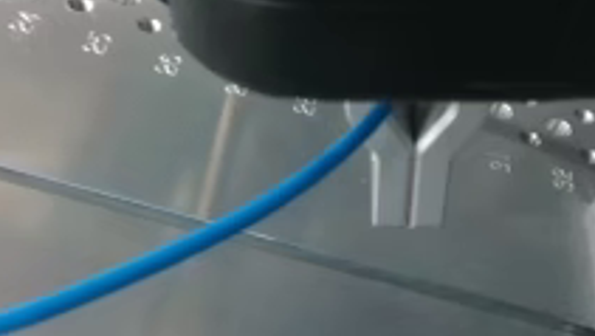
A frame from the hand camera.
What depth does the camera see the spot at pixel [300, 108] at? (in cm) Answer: Around 24.3 cm.
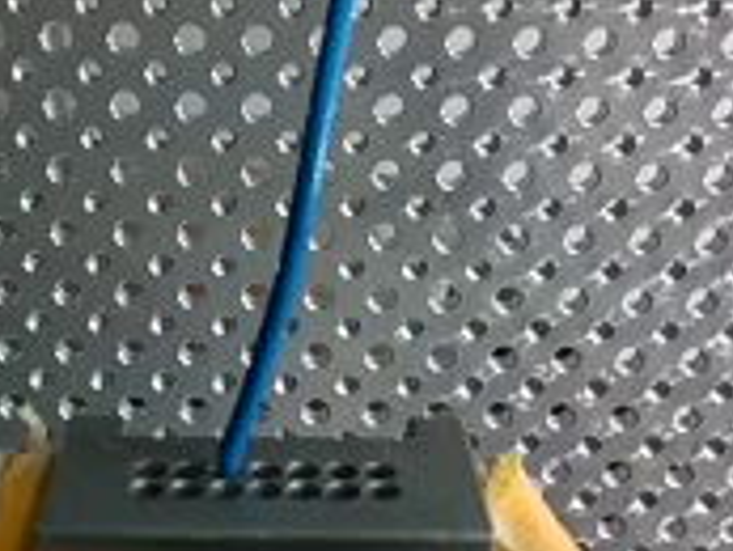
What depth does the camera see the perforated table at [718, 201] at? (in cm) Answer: Around 40.2 cm.
